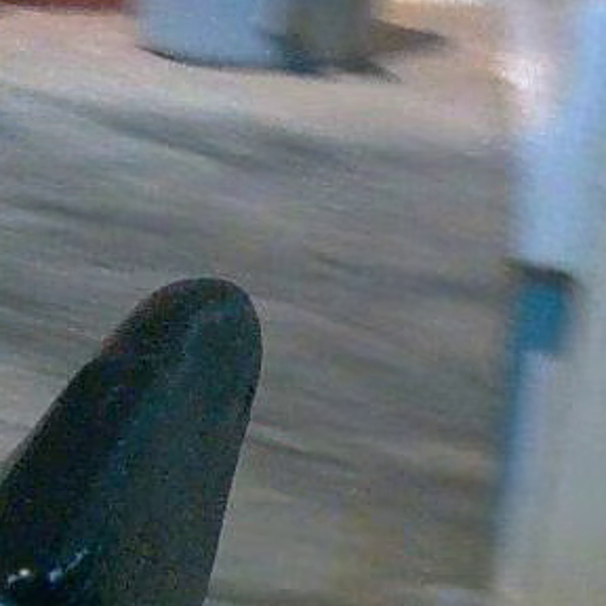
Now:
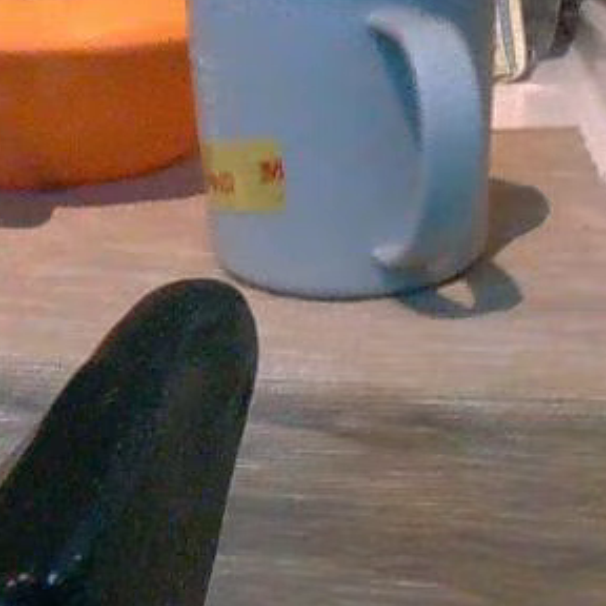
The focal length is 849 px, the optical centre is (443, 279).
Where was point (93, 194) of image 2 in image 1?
[53, 8]
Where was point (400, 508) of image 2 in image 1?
[260, 225]
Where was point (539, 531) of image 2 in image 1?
[373, 252]
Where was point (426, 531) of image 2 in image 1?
[281, 248]
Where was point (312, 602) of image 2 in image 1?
hidden
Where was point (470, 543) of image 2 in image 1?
[317, 261]
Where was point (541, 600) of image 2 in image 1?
[375, 319]
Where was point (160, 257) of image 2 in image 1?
[97, 43]
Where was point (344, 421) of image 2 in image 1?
[216, 142]
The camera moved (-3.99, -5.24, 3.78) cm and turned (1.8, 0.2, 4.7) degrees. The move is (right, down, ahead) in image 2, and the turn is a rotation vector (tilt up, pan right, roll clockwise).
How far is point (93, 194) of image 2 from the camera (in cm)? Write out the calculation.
In image 1: (53, 8)
Lens distortion: small
Corrected for the turn = (53, 8) rotated by (-1.8, -0.2, -4.7) degrees = (33, 69)
Shift in y = 69 - 194 = -125 px
Pixels from centre = 69 - 279 = -210 px
Depth = (focal length * move down - pixels from centre * move ahead) / shift = (849 * (-5.24) - (-210) * 3.78) / (-125) = (-4448.76 - (-793.8)) / (-125) = -3654.96 / (-125) = 29.2 cm
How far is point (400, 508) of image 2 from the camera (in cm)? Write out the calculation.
In image 1: (260, 225)
Lens distortion: small
Corrected for the turn = (260, 225) rotated by (-1.8, -0.2, -4.7) degrees = (254, 267)
Shift in y = 267 - 508 = -241 px
Pixels from centre = 267 - 279 = -12 px
Depth = (focal length * move down - pixels from centre * move ahead) / shift = (849 * (-5.24) - (-12) * 3.78) / (-241) = (-4448.76 - (-45.36)) / (-241) = -4403.4 / (-241) = 18.3 cm
